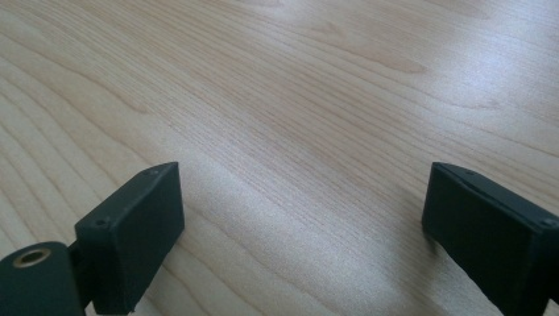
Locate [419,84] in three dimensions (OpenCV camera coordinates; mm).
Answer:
(64, -33, 130)

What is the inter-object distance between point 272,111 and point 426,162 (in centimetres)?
6.5

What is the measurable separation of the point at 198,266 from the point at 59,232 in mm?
51

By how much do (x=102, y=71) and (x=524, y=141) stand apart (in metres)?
0.187

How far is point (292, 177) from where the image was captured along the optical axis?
108 mm

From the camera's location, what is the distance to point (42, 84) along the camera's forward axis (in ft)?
0.428

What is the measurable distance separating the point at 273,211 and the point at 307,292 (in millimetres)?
29

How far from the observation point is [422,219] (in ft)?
0.325

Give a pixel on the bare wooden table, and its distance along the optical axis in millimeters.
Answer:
[297,99], 126 millimeters

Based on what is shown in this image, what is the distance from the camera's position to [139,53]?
140 mm

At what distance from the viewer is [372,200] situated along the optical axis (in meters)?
0.104

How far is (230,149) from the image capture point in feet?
0.375

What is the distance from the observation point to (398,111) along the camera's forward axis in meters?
0.123

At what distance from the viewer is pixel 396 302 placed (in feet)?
0.289

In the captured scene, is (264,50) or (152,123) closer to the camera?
(152,123)

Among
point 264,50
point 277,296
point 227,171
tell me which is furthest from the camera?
point 264,50

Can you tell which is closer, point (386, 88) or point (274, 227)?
point (274, 227)

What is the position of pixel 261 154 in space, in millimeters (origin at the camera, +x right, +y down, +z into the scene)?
(-7, -1, 113)
